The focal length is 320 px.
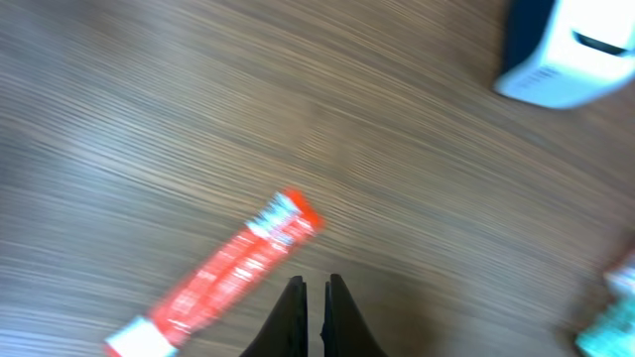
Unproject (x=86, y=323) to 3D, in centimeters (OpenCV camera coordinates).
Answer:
(-14.4, 8.9, 19.7)

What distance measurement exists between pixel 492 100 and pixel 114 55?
308 millimetres

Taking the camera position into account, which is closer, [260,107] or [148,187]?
[148,187]

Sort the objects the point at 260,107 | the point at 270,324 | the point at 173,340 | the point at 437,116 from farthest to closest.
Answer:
the point at 437,116
the point at 260,107
the point at 173,340
the point at 270,324

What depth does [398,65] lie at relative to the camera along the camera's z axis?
0.889 feet

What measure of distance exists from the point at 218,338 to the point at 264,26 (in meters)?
0.23

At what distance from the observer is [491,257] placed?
283 mm

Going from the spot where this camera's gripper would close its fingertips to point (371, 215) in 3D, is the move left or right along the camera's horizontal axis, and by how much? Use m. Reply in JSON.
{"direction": "right", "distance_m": 0.042}

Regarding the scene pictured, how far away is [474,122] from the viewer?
0.29 m

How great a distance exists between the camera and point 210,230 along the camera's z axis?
0.22 meters

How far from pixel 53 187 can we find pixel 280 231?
0.471 feet

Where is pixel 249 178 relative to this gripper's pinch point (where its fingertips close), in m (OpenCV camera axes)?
(-0.049, -0.034, 0.135)

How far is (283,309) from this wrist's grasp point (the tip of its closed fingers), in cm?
2.4

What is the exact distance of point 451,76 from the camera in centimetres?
28.5

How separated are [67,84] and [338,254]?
215 millimetres

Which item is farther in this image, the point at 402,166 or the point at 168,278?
the point at 402,166

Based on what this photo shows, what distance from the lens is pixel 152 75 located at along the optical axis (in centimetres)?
21.7

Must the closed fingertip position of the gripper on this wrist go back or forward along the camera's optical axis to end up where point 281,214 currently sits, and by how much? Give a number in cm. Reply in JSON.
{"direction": "forward", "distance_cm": 13.2}

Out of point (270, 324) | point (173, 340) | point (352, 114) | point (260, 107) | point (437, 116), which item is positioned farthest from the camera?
point (437, 116)

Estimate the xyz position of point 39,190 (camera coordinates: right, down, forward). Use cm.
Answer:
(-17.2, 0.7, 19.5)

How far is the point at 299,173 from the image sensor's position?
0.24 m

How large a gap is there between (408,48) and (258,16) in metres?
0.13

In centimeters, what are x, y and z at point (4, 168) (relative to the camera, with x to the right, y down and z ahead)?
(-18.9, -0.7, 19.1)

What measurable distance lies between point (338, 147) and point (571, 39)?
19.2 centimetres

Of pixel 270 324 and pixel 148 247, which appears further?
pixel 148 247

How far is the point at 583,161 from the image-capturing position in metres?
0.32

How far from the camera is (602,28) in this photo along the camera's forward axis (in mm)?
242
